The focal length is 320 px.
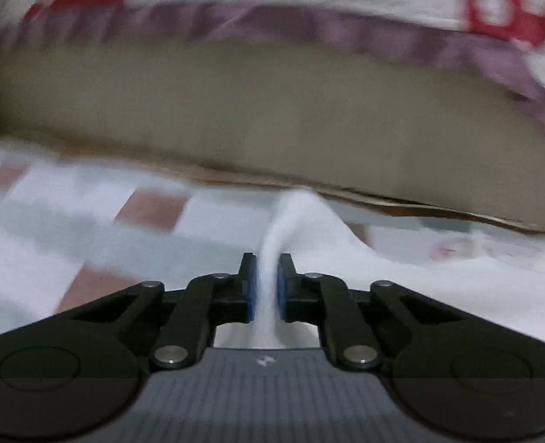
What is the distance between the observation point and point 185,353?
0.065 metres

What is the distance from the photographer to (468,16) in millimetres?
244

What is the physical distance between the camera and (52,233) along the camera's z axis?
0.300m

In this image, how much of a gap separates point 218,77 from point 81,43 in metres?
0.214

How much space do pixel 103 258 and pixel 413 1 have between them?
420 mm

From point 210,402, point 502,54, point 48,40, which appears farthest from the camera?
point 48,40

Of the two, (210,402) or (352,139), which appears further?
(352,139)

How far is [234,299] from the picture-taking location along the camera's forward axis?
9.7cm

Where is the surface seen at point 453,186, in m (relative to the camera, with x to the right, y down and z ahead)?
(0.248, -0.043, 0.384)

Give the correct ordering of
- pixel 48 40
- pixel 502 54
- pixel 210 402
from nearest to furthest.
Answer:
pixel 210 402 → pixel 502 54 → pixel 48 40

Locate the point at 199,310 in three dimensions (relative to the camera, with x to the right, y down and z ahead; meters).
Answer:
(-0.020, 0.025, 0.083)

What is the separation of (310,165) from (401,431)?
380 mm

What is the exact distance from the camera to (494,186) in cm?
36.9

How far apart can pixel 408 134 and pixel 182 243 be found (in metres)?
0.290

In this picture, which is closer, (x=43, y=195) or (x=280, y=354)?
(x=280, y=354)

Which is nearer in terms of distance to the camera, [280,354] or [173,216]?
[280,354]

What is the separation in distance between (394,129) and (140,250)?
31.9 cm

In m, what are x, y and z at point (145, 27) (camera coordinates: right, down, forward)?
(-0.154, -0.233, 0.315)

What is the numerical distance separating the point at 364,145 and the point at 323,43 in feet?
0.446

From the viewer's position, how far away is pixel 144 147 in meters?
0.433

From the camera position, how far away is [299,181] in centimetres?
42.4

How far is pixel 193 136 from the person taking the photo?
40.9cm

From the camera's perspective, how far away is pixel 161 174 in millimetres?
410
